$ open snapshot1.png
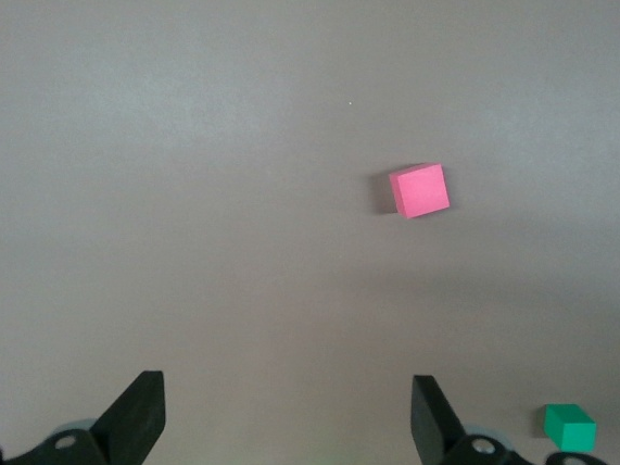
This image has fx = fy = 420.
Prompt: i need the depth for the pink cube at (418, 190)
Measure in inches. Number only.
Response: 21.9

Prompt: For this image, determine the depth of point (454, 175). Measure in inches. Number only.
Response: 24.0

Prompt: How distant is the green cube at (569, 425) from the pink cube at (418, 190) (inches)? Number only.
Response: 17.1

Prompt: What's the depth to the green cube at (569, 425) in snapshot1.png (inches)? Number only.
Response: 24.6

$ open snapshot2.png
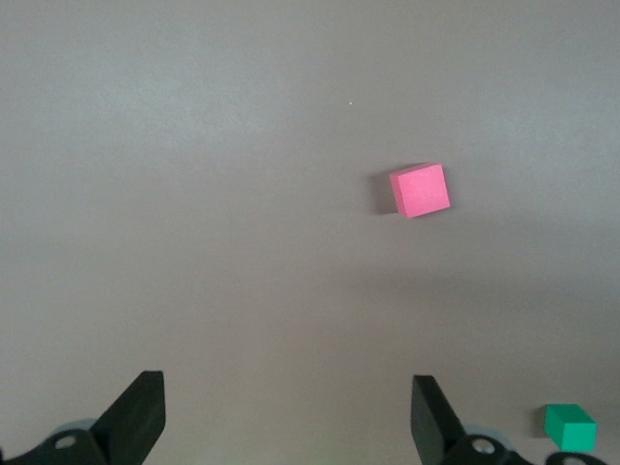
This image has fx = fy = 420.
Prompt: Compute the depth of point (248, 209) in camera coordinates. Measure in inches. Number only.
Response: 24.5

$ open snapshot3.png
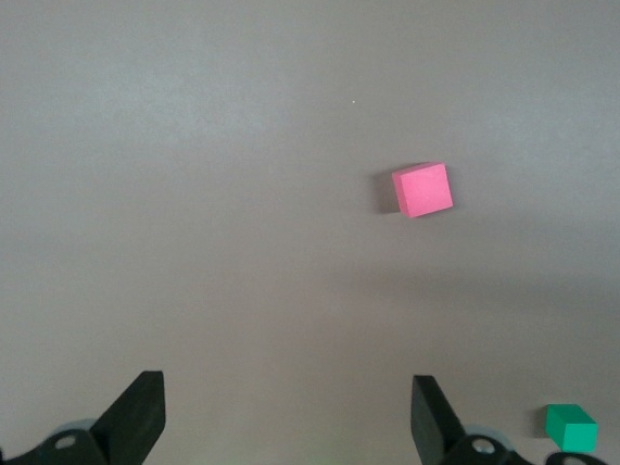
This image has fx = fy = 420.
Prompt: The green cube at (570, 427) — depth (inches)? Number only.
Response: 24.6

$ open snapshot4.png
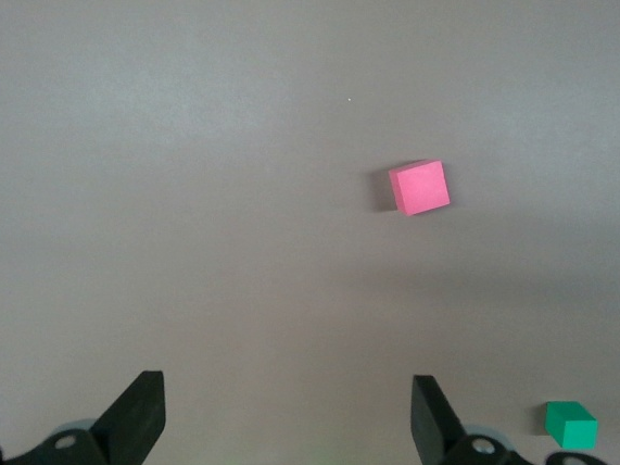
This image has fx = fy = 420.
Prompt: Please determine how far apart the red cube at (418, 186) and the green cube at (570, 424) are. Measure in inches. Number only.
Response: 17.2

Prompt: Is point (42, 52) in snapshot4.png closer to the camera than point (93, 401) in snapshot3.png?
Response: Yes.

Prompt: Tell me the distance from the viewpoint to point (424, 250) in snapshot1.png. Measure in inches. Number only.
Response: 24.8

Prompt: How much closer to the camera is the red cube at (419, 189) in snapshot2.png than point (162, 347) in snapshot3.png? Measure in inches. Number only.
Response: 4.3

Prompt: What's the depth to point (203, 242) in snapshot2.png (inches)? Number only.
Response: 24.9

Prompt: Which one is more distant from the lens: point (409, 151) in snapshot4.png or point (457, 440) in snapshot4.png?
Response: point (409, 151) in snapshot4.png

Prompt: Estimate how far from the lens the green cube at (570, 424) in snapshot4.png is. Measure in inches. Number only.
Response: 24.5

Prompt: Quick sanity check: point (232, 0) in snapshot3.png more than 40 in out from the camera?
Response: No.

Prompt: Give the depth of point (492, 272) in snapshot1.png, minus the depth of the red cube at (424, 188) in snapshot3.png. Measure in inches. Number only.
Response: 3.3

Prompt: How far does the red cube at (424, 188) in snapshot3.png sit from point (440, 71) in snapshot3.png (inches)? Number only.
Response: 6.7

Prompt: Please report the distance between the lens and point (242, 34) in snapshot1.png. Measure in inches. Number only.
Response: 22.8

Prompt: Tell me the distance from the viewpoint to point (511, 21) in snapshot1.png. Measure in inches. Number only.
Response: 22.5

